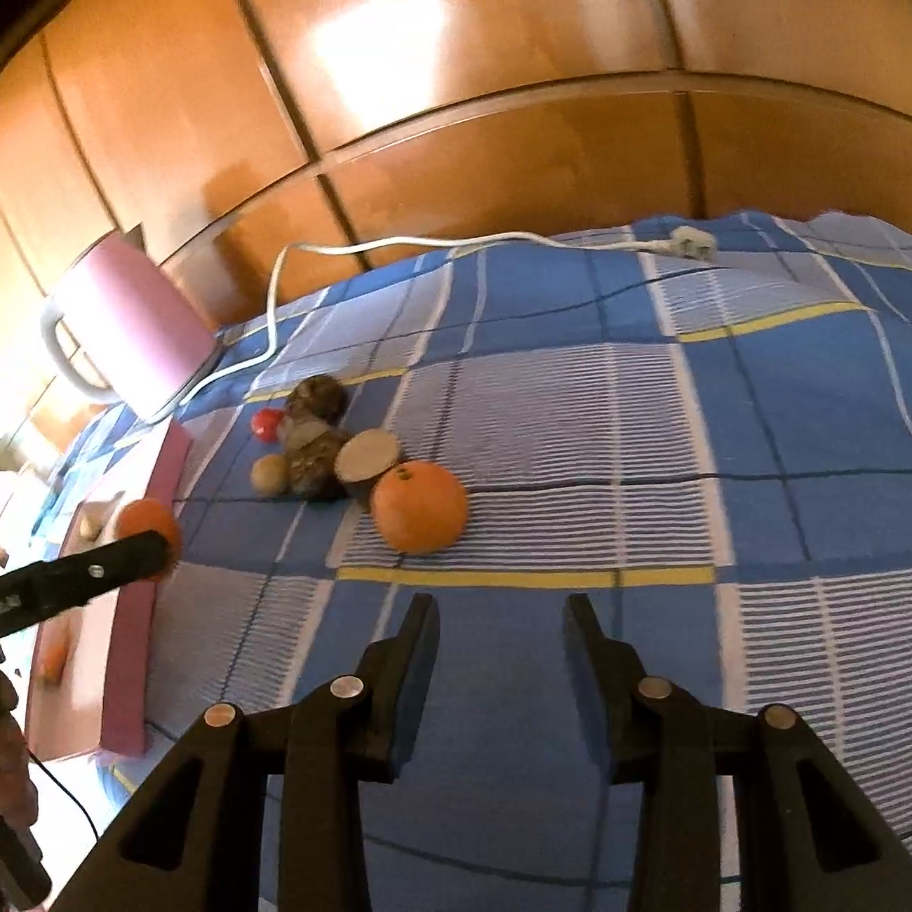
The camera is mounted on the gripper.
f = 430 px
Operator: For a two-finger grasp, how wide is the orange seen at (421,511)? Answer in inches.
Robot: 1.6
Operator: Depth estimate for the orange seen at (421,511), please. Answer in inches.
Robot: 6.6
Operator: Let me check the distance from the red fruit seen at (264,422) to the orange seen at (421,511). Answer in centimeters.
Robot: 17.5
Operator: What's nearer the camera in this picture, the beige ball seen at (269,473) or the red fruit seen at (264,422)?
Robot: beige ball
